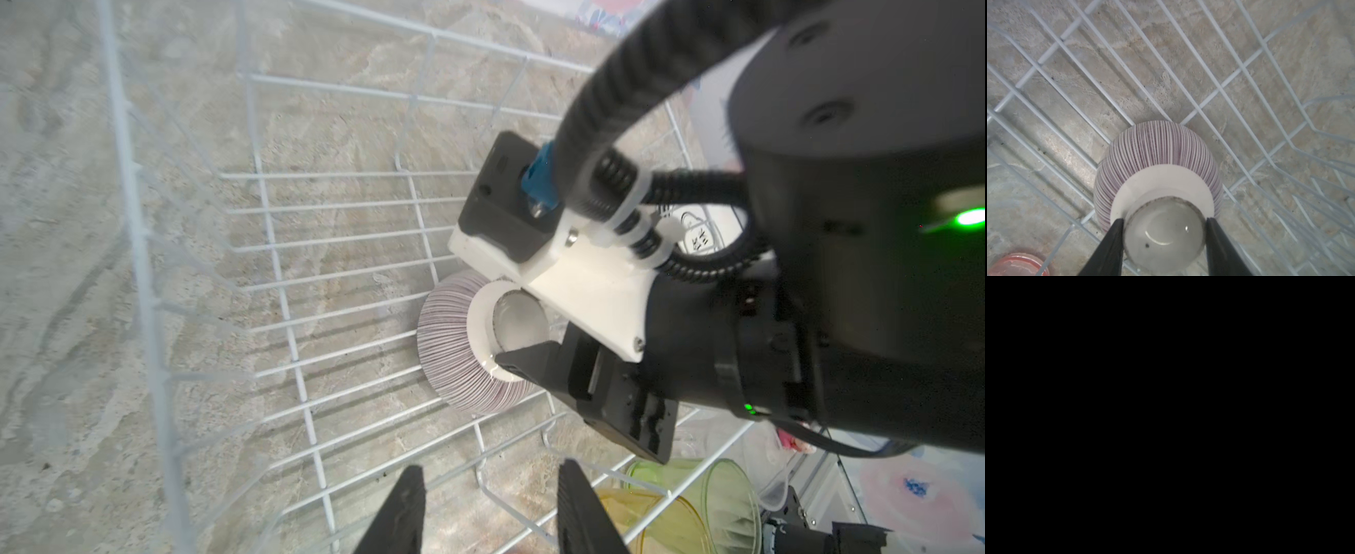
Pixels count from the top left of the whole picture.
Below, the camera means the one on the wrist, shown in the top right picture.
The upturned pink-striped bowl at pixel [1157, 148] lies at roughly 0.105 metres from the camera.
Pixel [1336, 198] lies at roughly 0.218 metres from the camera.
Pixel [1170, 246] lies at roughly 0.090 metres from the camera.
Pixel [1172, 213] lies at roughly 0.087 metres from the camera.
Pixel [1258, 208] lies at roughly 0.202 metres from the camera.
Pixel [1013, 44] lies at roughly 0.118 metres from the camera.
